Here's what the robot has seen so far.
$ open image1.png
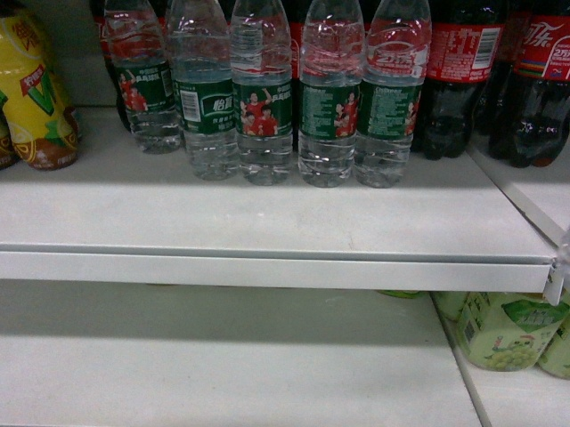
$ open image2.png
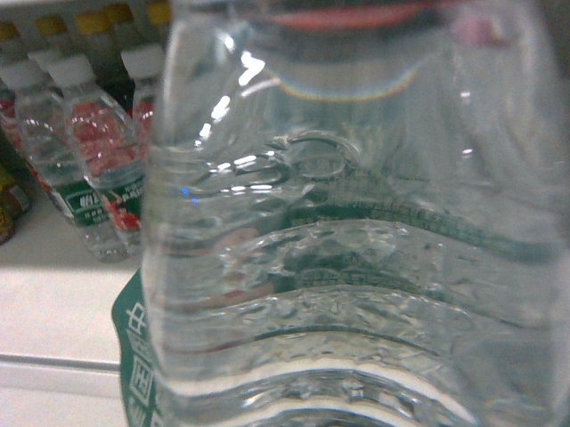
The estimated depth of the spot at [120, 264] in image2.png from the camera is 42.3 centimeters.
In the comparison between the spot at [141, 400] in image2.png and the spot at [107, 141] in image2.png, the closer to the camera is the spot at [141, 400] in image2.png.
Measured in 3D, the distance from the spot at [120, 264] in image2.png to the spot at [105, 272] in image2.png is 1.7 centimeters.
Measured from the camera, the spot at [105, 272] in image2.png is 41.5 centimeters away.
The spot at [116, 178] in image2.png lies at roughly 32.9 centimeters from the camera.
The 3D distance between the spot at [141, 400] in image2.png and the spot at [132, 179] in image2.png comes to 24.4 centimeters.
